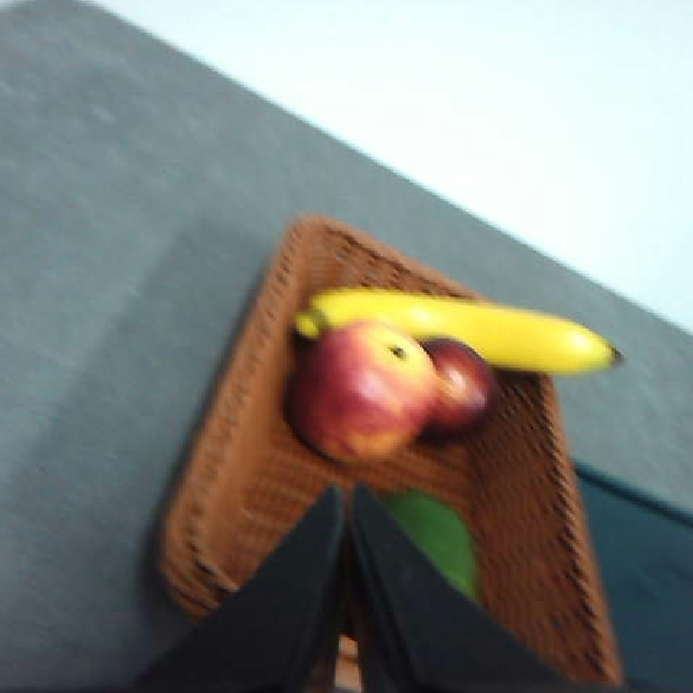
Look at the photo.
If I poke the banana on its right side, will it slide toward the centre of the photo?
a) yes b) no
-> a
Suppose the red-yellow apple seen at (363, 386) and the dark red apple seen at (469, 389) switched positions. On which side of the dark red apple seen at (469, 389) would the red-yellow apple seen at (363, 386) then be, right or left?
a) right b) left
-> a
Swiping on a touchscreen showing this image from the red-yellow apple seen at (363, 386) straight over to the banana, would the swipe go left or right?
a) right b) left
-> a
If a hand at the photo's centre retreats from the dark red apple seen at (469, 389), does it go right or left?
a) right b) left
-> b
